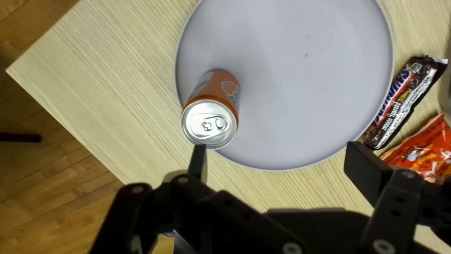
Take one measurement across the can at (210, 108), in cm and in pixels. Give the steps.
True size ≈ 5.2 cm
Edges: (183, 107), (238, 110)
Apparent size = sqrt((238 - 183)^2 + (110 - 107)^2) = 55 px
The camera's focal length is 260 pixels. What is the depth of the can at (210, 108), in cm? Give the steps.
Distance from the camera = focal length * true size / apparent size = 260 * 5.2 / 55 = 24.6 cm
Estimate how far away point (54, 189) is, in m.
1.366
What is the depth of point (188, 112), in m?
0.242
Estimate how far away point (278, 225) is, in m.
0.077
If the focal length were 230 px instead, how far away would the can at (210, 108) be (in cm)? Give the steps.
Distance from the camera = focal length * true size / apparent size = 230 * 5.2 / 55 = 21.7 cm
